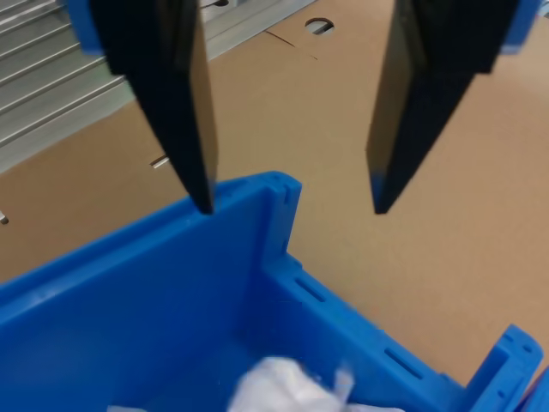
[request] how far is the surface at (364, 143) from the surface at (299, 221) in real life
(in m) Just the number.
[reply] 0.101
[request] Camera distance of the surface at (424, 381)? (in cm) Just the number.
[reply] 24.7
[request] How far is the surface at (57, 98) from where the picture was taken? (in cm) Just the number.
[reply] 48.6
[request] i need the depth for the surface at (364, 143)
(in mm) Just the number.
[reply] 445
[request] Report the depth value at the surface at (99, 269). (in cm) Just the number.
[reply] 21.0
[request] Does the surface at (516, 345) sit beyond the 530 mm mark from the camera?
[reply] No
